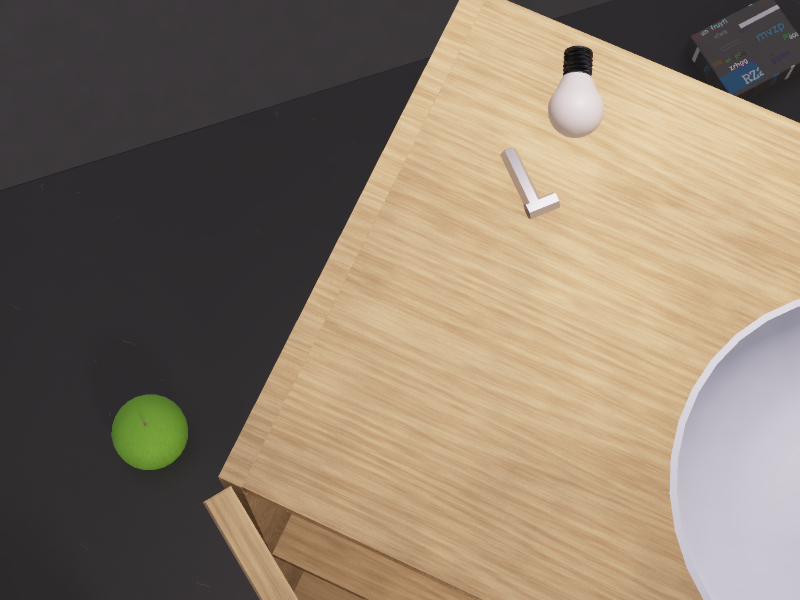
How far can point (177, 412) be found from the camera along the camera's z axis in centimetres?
129.6

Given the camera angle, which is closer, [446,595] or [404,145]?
[404,145]

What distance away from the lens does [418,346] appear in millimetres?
707

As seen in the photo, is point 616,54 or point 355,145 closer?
point 616,54

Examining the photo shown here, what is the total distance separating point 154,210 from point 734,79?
0.533 m

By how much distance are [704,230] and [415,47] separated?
180.6 centimetres

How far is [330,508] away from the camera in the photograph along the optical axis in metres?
0.685

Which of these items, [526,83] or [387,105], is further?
[387,105]

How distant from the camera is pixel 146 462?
128.4cm

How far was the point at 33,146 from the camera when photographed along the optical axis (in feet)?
7.975

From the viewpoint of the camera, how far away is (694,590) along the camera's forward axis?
67.7 centimetres

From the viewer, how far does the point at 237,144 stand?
1415 mm

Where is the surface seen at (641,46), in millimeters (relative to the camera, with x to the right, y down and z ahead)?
(223, -234, 1449)

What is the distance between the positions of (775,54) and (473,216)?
778 mm

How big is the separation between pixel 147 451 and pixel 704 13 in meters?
0.652

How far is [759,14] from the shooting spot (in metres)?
1.430

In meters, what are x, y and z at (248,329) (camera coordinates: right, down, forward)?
(-0.132, 0.026, 1.363)

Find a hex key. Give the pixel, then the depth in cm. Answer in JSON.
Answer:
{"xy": [527, 186], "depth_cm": 72.3}
